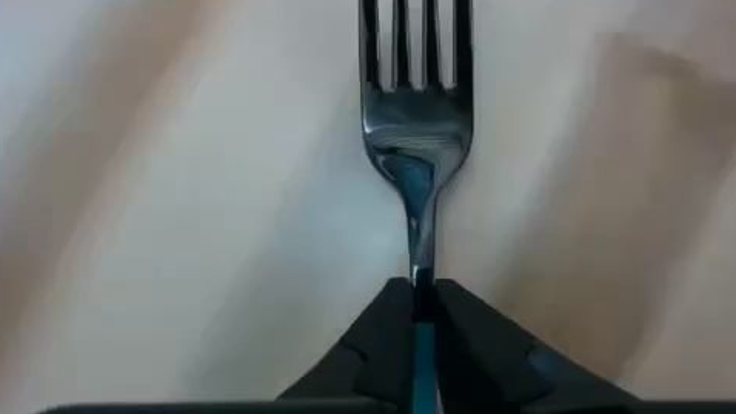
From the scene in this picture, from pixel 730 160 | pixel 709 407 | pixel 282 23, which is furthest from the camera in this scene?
pixel 282 23

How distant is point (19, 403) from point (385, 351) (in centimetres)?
10.9

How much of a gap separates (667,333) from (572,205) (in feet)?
0.114

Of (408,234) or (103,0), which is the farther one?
(103,0)

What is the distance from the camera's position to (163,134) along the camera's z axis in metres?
0.132

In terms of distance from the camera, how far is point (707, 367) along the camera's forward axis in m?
0.106

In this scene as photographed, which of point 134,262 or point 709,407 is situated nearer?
point 709,407

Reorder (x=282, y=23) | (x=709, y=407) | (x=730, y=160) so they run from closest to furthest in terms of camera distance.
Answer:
1. (x=709, y=407)
2. (x=730, y=160)
3. (x=282, y=23)

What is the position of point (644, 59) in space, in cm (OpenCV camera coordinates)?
(6.6, -3.5, 11.8)

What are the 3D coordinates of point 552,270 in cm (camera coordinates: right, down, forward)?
(4.2, 1.5, 11.4)

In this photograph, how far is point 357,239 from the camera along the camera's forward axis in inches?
4.75

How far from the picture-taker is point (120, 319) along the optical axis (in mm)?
125

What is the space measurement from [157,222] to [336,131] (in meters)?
0.051

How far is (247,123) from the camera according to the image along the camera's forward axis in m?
0.129

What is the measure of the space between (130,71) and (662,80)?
0.136 metres

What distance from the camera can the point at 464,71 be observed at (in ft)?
0.397

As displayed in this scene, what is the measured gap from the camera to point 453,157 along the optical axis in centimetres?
11.7

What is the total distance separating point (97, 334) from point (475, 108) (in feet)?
0.360

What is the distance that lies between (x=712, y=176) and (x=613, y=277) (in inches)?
1.29

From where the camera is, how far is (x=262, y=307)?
0.121m

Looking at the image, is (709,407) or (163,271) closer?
(709,407)

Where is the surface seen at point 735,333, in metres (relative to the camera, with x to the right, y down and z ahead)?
(0.081, 0.028, 0.106)

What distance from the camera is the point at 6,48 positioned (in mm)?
142
